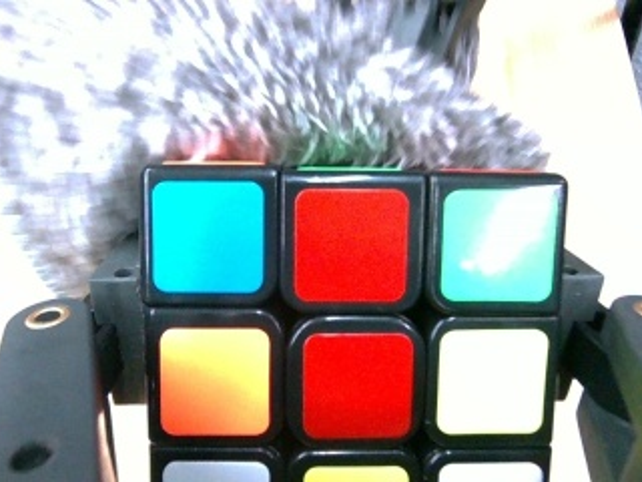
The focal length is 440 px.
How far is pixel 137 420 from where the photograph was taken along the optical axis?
17.8 centimetres

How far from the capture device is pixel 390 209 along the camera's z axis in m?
0.068

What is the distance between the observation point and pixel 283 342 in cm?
6.9

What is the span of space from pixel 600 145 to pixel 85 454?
9.12 inches

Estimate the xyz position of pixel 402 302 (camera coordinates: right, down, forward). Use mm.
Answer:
(13, 10, 70)

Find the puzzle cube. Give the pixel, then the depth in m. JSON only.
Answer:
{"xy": [354, 332], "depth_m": 0.069}

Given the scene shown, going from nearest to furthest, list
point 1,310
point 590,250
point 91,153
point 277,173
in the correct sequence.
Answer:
point 277,173 < point 91,153 < point 590,250 < point 1,310

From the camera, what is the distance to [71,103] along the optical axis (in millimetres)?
87

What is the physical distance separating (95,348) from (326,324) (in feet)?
0.115

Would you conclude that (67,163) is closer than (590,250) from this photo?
Yes

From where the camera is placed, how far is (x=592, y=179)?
7.78 inches

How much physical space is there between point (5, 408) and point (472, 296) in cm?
6.6

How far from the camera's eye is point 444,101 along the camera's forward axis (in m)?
0.078

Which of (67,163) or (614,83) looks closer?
(67,163)

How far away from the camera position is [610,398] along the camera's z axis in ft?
0.222

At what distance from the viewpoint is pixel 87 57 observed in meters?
0.085

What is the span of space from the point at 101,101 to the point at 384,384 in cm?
7.7

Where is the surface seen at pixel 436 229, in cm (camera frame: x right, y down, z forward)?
(1.8, -0.2, 6.9)
